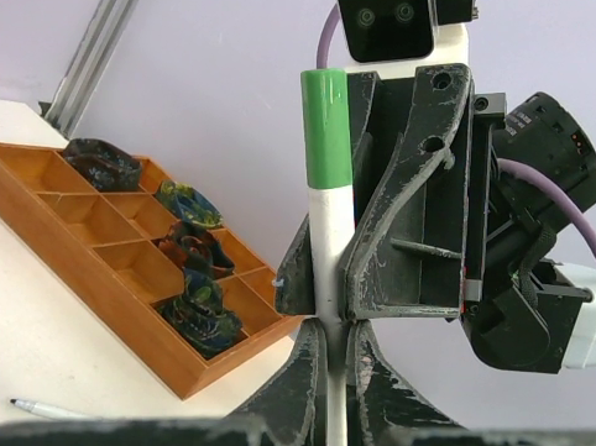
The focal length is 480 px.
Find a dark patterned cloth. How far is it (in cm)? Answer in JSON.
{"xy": [179, 199], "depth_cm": 66.5}
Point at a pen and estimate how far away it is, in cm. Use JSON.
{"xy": [38, 409], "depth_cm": 35.9}
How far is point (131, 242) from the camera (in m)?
0.531
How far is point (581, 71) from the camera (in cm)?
58.2
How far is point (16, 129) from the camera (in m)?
0.655
